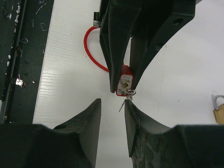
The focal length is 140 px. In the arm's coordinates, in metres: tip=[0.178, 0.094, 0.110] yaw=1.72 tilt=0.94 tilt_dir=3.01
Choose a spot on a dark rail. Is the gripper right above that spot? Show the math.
Dark rail: at (15, 51)
Where the gripper would land: (92, 96)
Error right in the image ≈ -0.124 m
Error up in the image ≈ 0.075 m
Image right, in the arm's axes = (cos(yaw), sin(yaw)) = (cos(1.72), sin(1.72)) = (-0.149, 0.989)
Image up, in the arm's axes = (-sin(yaw), cos(yaw)) = (-0.989, -0.149)
Move = error right * image right + error up * image up = -0.124 * (-0.149, 0.989) + 0.075 * (-0.989, -0.149) = (-0.056, -0.134) m
Goal = tip + move = (0.178, 0.094) + (-0.056, -0.134) = (0.122, -0.040) m
Distance to move = sqrt((-0.056)^2 + (-0.134)^2) = 0.145 m
Lined up (within 0.02 m)? 0.145 >= 0.02, so no
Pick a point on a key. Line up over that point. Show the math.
Key: at (127, 91)
Where the gripper would land: (92, 96)
Error right in the image ≈ 0.025 m
Error up in the image ≈ 0.011 m
Image right, in the arm's axes = (cos(yaw), sin(yaw)) = (cos(1.72), sin(1.72)) = (-0.149, 0.989)
Image up, in the arm's axes = (-sin(yaw), cos(yaw)) = (-0.989, -0.149)
Move = error right * image right + error up * image up = 0.025 * (-0.149, 0.989) + 0.011 * (-0.989, -0.149) = (-0.015, 0.023) m
Goal = tip + move = (0.178, 0.094) + (-0.015, 0.023) = (0.163, 0.117) m
Distance to move = sqrt((-0.015)^2 + 0.023^2) = 0.027 m
Lined up before the move (within 0.02 m)? 0.027 >= 0.02, so no
